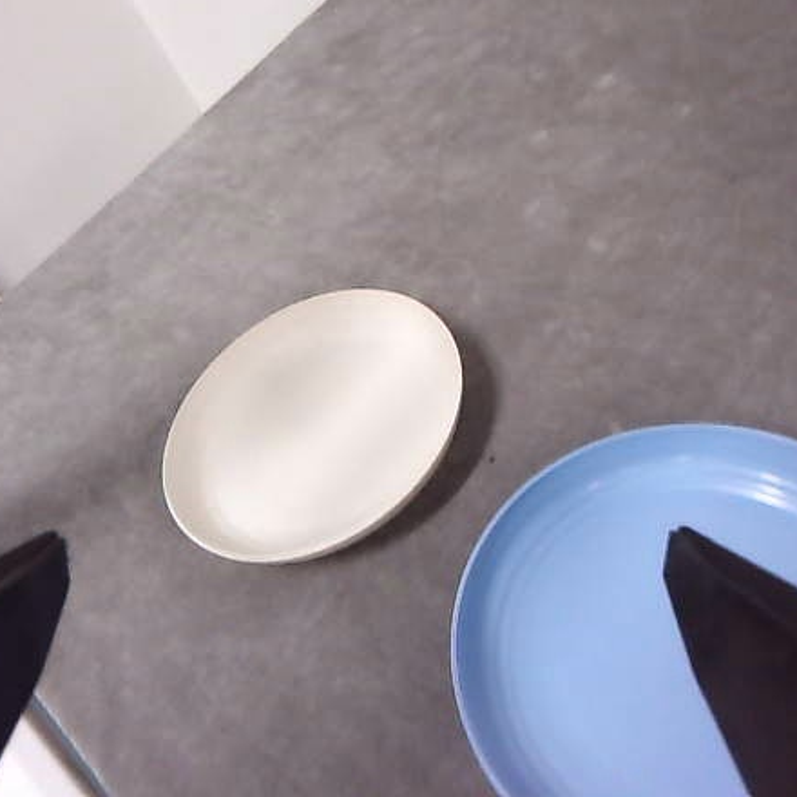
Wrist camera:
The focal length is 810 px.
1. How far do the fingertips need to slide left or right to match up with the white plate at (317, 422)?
Left: 3.0 cm.
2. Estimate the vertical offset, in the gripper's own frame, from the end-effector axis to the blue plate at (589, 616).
Down: 16.8 cm.
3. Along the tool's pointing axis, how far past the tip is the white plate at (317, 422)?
35.5 cm.
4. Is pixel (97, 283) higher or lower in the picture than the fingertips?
Higher.
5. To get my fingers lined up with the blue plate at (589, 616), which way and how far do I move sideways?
Right: 10.0 cm.
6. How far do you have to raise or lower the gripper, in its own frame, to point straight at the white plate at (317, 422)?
Down: 14.8 cm.
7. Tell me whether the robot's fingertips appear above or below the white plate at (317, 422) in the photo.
Below.
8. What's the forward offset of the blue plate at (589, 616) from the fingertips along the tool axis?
19.6 cm.
